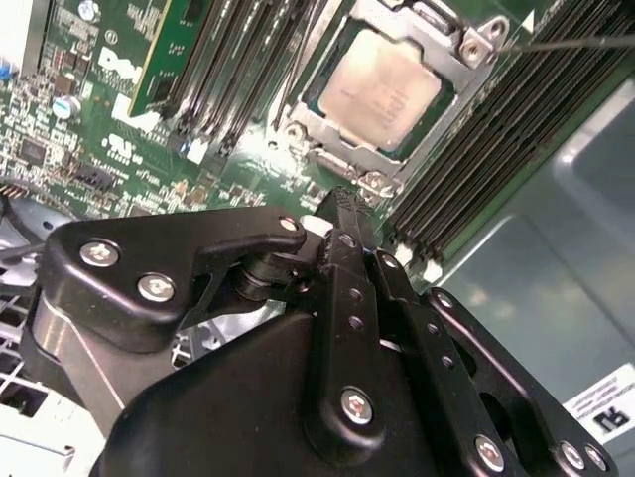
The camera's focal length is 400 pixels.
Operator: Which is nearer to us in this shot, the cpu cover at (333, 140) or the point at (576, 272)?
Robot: the point at (576, 272)
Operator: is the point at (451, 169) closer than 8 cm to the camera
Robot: nope
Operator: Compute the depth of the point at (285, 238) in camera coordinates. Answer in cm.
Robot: 11.1 cm
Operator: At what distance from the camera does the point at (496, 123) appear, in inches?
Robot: 7.1 in
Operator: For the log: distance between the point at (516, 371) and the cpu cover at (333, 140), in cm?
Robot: 12.3 cm
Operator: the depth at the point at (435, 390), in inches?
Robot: 3.0 in
